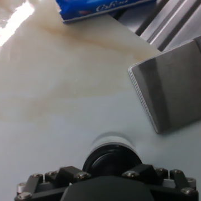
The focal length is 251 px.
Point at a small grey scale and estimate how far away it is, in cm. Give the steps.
Location: (182, 81)
Edge pixels: (168, 51), (198, 120)
Apparent size = √((198 - 168)² + (120 - 51)²) = 75 px
Real size ≈ 10.5 cm
Distance = focal length · real size / apparent size = 251 · 10.5 / 75 = 35.1 cm
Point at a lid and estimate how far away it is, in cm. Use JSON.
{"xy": [110, 159], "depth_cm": 24.9}
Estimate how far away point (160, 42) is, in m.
0.367
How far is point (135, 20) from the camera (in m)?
0.367
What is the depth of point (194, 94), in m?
0.350
